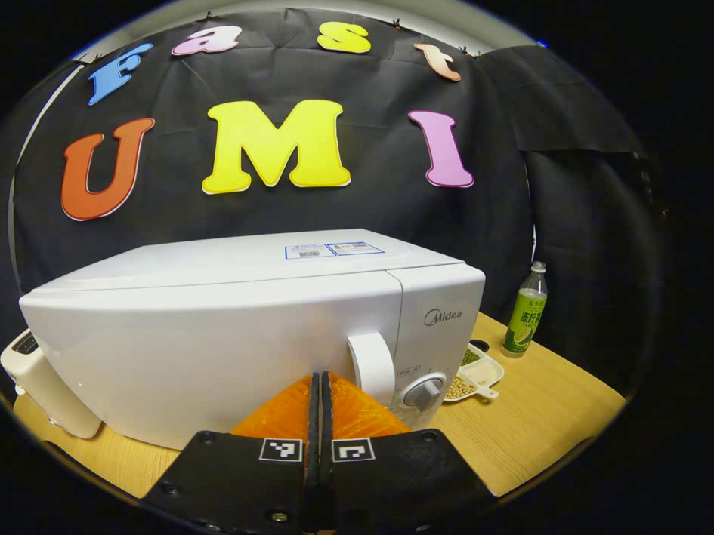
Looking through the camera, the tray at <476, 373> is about 32.6 cm away.
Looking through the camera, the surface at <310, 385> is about 11.4 cm away.
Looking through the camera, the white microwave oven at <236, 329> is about 10.5 cm away.
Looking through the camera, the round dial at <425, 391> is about 16.0 cm away.
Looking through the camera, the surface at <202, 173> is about 39.6 cm away.
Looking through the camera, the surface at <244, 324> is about 10.5 cm away.
